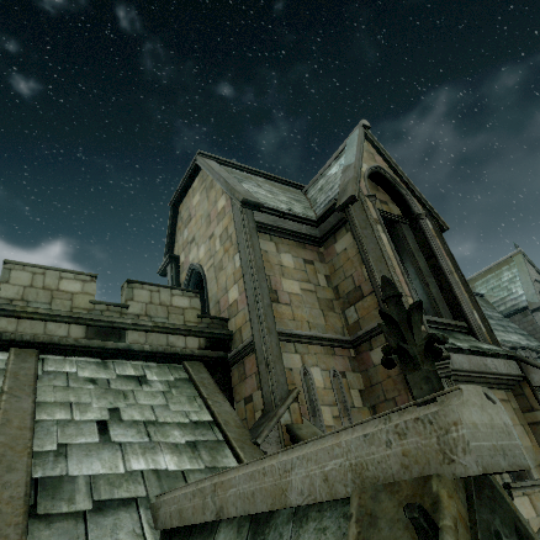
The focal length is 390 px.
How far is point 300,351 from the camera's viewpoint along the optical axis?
404 inches

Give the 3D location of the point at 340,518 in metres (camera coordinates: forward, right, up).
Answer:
(2.84, 0.47, -1.72)

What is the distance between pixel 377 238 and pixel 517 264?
28050mm

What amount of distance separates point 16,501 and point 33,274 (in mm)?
5794

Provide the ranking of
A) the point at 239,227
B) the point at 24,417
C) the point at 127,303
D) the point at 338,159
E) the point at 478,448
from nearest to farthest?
the point at 478,448 < the point at 24,417 < the point at 127,303 < the point at 239,227 < the point at 338,159

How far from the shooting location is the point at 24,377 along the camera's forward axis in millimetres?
7317

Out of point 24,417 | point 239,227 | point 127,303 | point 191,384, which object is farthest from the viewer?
point 239,227

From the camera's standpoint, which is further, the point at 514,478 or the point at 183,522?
the point at 514,478

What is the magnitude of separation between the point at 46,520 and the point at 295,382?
19.4 ft

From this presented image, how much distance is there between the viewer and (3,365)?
7.62m

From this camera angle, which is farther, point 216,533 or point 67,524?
point 67,524

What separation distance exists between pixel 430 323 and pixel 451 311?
1701mm

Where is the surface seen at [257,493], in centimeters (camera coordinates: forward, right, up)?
(363, -14, -204)

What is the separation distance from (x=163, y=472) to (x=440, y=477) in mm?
5459

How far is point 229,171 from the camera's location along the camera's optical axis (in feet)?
50.2

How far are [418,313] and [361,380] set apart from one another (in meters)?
8.63

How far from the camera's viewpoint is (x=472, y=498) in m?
2.22

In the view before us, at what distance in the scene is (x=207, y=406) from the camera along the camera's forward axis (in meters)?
8.71

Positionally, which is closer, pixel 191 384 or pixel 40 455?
pixel 40 455

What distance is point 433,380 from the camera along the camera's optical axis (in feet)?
8.64

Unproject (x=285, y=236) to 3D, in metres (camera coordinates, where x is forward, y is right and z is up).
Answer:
(12.45, 0.42, 1.07)

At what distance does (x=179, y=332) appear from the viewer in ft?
34.6

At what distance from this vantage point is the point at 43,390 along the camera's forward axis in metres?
7.35
